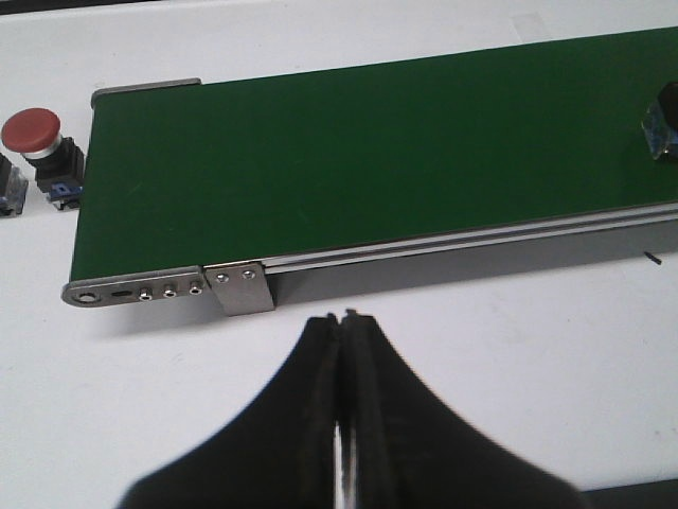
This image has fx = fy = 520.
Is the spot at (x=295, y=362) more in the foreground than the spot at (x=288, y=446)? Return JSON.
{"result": false}
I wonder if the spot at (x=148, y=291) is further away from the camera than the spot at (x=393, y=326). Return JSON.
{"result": false}
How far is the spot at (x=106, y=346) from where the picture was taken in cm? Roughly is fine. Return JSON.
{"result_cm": 35}
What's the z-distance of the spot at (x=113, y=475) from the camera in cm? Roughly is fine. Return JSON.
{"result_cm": 31}
